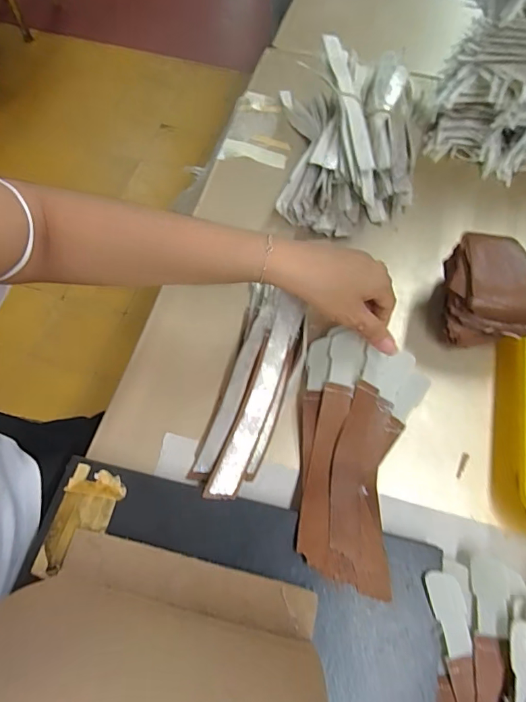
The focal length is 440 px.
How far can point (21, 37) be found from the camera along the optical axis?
1823 millimetres

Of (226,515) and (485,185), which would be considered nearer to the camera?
(226,515)

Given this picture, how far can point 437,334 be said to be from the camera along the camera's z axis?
0.444m

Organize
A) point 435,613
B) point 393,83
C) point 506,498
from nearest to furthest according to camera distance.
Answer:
point 435,613 → point 506,498 → point 393,83

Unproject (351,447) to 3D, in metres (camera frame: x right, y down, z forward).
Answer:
(0.075, 0.082, 0.371)

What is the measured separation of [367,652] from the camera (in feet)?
1.013

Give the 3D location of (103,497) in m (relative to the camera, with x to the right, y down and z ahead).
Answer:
(-0.126, 0.116, 0.345)

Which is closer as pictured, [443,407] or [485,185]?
[443,407]

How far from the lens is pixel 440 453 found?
15.56 inches

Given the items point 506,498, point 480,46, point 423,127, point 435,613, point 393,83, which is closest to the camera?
point 435,613

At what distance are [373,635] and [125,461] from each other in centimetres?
23.6

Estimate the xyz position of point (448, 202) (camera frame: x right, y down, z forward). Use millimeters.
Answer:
(229, -183, 537)

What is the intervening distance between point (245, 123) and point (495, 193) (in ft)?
1.078

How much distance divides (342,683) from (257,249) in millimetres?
311

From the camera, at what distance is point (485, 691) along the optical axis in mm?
297

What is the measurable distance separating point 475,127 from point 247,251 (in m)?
0.388

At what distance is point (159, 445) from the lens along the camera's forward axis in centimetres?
38.8

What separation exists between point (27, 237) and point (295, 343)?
0.227 meters

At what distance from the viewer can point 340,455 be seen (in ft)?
1.202

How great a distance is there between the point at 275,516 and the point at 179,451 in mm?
101

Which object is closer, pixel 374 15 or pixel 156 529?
pixel 156 529

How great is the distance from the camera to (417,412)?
40.8 cm

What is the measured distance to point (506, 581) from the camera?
324mm
